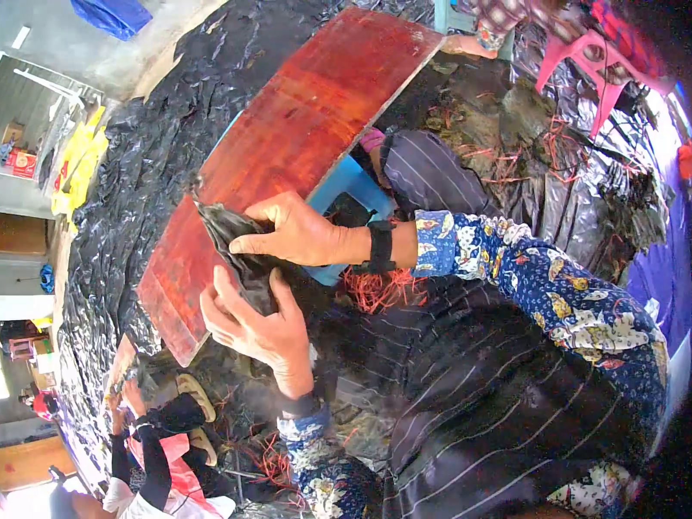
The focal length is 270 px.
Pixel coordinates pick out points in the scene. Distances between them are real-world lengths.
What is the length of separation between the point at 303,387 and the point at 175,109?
153.9cm

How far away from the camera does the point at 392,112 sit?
830mm

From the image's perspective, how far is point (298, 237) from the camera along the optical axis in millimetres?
267

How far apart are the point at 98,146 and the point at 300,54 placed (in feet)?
6.283

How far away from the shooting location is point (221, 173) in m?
0.463

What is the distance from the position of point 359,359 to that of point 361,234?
10.68 inches

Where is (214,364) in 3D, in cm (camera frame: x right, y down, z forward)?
(-53.8, 44.7, 95.3)

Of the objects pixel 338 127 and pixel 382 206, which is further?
pixel 382 206

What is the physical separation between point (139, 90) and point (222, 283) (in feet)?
6.704

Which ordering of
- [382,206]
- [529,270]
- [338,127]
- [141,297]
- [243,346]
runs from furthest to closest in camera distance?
[382,206] > [141,297] > [338,127] > [243,346] > [529,270]

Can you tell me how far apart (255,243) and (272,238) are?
0.020m

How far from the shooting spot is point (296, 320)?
30.6 centimetres

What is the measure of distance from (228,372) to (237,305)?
0.889m

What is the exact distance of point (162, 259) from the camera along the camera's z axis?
495 mm

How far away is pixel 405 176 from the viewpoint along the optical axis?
0.434 meters

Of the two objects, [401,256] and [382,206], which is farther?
[382,206]

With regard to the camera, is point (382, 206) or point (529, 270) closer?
point (529, 270)

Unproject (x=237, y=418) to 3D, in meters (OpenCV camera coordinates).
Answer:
(-0.448, 0.707, 0.944)

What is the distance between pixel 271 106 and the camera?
17.45 inches

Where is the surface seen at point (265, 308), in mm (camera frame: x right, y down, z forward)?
(-95, 59, 304)

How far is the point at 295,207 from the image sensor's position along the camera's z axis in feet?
0.853

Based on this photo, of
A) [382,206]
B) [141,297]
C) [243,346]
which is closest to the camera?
[243,346]

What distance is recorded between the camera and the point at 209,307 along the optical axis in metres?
0.264
